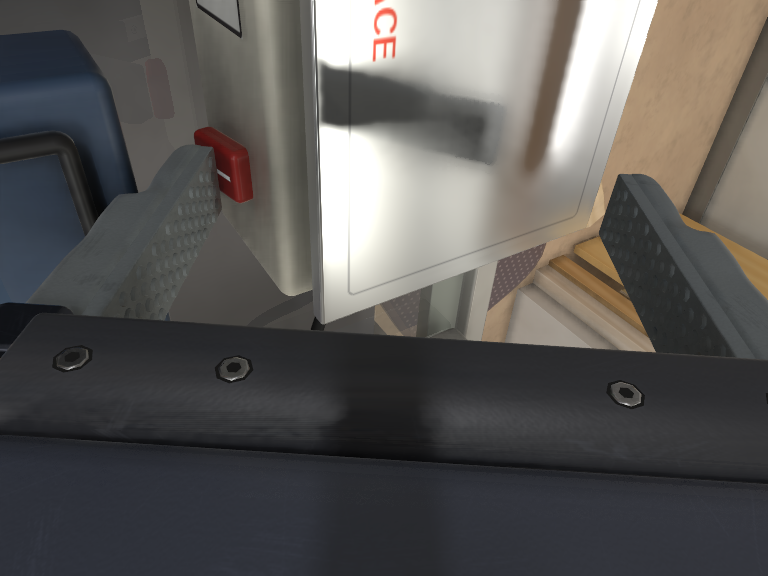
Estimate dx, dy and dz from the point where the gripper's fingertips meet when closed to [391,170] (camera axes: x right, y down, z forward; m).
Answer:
(-0.006, -0.002, -0.018)

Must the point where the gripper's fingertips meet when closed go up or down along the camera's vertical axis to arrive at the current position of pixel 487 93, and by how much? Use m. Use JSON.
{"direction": "up", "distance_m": 0.023}

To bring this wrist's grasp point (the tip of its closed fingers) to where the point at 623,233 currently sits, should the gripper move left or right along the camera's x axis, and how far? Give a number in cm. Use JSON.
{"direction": "right", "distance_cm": 5.5}

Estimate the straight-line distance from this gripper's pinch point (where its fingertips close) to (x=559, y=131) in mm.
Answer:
49

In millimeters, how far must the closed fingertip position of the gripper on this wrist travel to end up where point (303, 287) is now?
43

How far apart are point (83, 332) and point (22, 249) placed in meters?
0.073

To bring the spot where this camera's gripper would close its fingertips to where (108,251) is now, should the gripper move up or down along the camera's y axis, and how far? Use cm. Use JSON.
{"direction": "down", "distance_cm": 2.0}

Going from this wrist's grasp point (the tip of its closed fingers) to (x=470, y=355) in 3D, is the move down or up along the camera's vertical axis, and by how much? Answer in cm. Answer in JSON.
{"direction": "down", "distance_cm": 3.7}

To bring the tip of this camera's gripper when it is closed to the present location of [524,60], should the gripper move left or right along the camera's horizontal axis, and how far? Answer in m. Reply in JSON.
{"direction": "right", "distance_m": 0.028}

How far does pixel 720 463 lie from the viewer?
0.213 ft

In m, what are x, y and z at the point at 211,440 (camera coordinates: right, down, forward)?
(-0.020, 0.017, 0.065)

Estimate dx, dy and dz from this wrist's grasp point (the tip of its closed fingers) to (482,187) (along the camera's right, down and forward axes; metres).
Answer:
(0.021, -0.002, 0.004)

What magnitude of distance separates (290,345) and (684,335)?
0.084 meters

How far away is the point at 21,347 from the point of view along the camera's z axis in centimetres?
7.4

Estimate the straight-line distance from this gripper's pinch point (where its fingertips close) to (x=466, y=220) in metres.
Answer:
0.020

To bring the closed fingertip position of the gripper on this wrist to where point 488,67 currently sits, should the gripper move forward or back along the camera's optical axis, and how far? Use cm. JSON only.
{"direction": "back", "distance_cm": 2.0}

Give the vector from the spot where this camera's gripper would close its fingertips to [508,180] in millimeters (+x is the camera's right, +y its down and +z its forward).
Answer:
(29, -5, 8)

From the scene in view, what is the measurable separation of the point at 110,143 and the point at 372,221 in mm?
65

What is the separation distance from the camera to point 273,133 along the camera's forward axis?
137 mm

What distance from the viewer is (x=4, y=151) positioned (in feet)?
0.376
